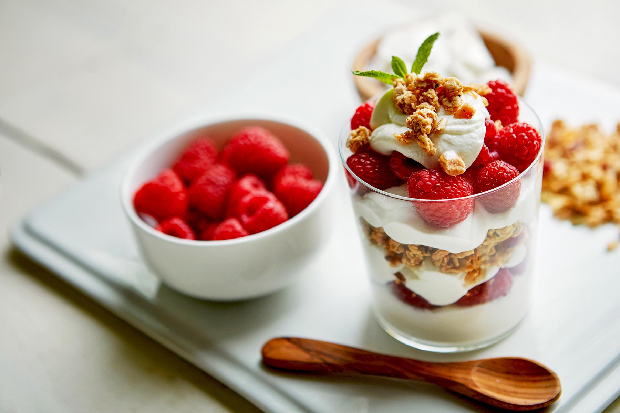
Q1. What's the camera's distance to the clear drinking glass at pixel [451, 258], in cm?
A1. 38.2

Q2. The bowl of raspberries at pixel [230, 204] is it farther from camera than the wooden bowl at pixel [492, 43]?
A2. No

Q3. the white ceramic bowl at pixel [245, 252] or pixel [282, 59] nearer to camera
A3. white ceramic bowl at pixel [245, 252]

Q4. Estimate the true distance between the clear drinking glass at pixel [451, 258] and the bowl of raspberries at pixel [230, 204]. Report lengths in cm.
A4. 13.5

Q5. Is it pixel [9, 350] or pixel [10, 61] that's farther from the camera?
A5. pixel [10, 61]

